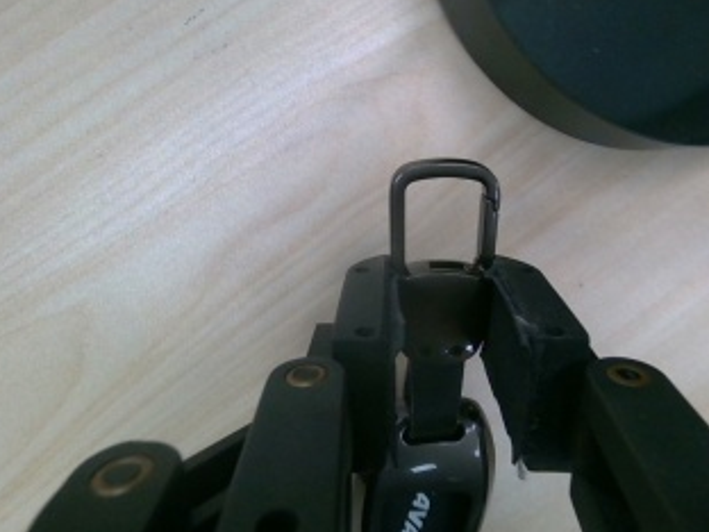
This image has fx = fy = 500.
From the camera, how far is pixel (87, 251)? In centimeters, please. 15.1 centimeters
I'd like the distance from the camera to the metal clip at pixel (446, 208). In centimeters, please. 15.3 centimeters
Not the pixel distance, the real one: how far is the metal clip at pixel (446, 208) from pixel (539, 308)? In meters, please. 0.076 meters
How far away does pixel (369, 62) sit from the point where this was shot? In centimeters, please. 14.5 centimeters
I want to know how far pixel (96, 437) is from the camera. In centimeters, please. 16.2 centimeters
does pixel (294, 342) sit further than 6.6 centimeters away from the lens Yes
